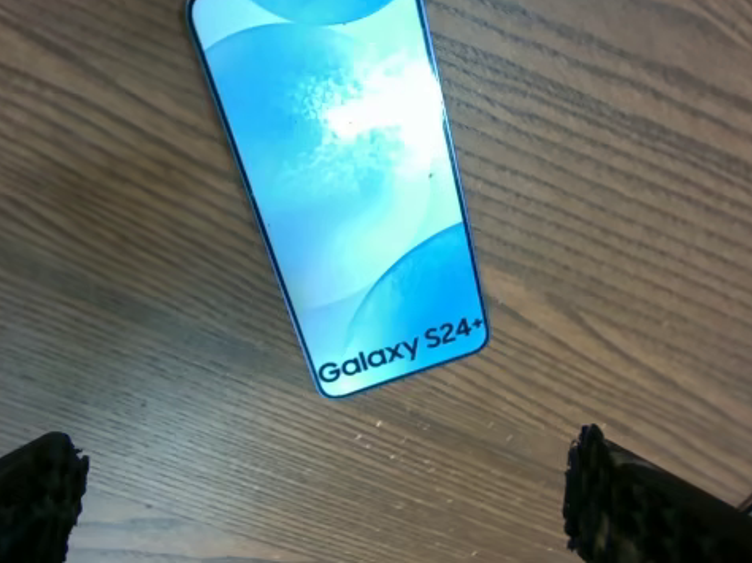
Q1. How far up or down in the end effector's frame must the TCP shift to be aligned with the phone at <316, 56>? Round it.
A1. Move the gripper 6 cm up.

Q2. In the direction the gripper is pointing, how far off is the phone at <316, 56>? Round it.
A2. Close to 12 cm.

